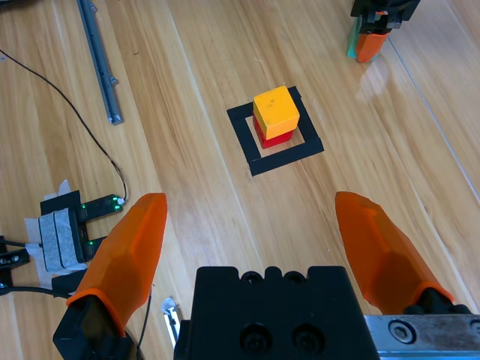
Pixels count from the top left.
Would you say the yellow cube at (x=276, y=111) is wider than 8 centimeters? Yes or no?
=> No.
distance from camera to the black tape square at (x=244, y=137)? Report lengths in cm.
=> 40.2 centimeters.
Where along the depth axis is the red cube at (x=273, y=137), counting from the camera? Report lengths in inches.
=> 14.0 inches.
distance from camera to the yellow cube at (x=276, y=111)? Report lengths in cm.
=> 32.2 centimeters.
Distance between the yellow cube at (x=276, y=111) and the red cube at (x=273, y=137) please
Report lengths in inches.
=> 1.6 inches.
